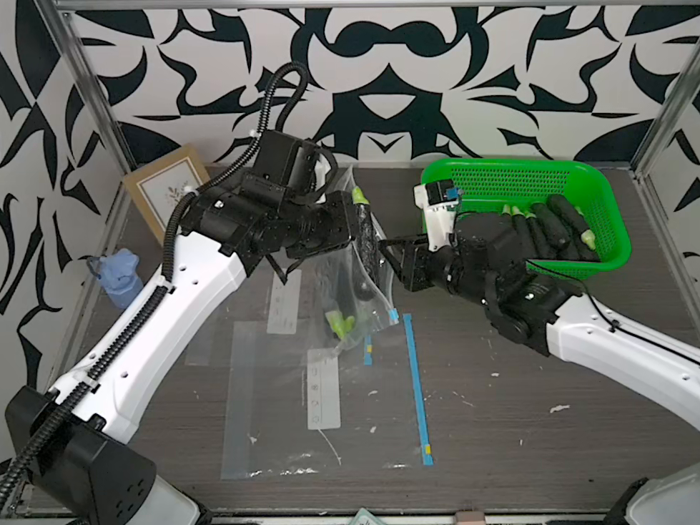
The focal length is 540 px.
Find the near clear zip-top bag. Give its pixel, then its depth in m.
(299, 397), 0.897 m
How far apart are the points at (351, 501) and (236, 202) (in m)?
0.520
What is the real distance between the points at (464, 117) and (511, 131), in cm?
12.0
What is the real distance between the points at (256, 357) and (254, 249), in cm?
47.4
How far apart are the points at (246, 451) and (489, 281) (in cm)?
48.8
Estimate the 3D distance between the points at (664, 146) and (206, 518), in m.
1.136
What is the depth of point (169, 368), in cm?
47.2
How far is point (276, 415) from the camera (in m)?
0.878
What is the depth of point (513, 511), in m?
0.792
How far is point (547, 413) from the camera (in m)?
0.883
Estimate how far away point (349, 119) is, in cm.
117.0
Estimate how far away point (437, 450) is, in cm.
85.2
